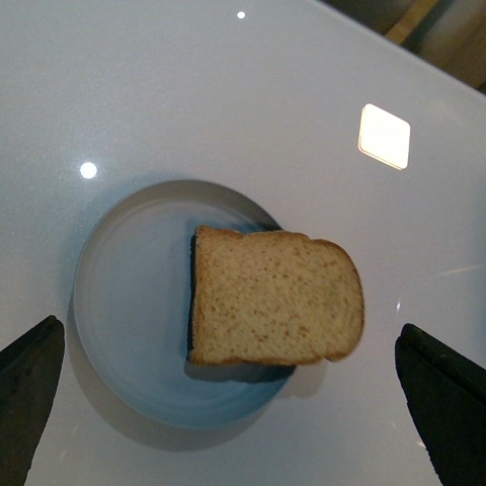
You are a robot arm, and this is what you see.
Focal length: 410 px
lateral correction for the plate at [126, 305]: Left.
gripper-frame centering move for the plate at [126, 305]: Left: 0.06 m, down: 0.13 m.
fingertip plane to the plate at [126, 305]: 0.18 m.
